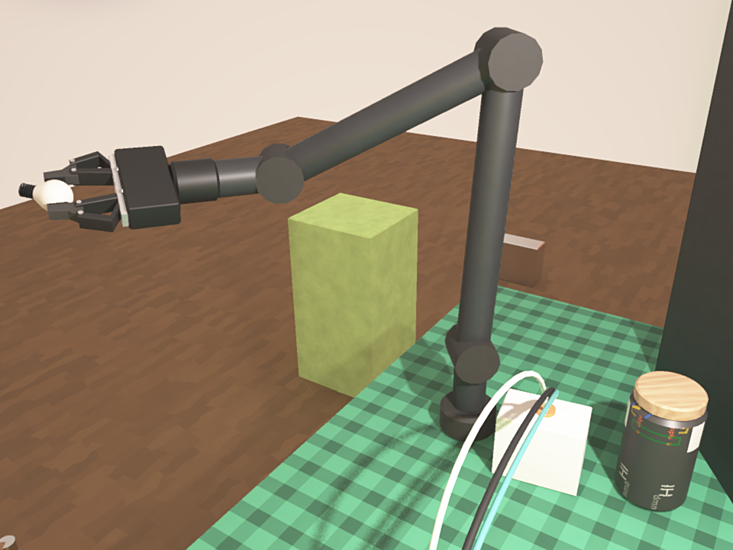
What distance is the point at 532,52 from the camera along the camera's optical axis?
0.613 meters

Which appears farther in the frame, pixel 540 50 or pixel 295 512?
pixel 295 512

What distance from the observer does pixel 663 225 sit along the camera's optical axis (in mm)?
3926

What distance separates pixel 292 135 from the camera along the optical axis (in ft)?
19.600

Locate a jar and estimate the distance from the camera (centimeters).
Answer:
(660, 440), 65.8 centimeters

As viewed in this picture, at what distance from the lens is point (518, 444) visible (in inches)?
28.43

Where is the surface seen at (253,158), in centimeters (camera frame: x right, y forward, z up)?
(-12.1, 71.2, 12.4)

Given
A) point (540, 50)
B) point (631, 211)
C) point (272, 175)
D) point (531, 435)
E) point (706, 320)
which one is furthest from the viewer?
point (631, 211)

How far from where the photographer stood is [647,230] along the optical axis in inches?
152.20

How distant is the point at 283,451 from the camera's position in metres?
2.207

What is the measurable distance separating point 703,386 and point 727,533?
166 mm

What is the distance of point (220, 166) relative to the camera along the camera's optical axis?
69.3cm

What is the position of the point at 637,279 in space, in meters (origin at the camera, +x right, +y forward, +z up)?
(1.337, 3.302, -0.021)

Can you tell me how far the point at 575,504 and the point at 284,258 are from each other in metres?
2.971

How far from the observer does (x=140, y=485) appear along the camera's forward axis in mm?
2074

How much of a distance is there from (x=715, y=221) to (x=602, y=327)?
331 mm

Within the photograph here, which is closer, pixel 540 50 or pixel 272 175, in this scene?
pixel 540 50

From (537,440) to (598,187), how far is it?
417.4 centimetres
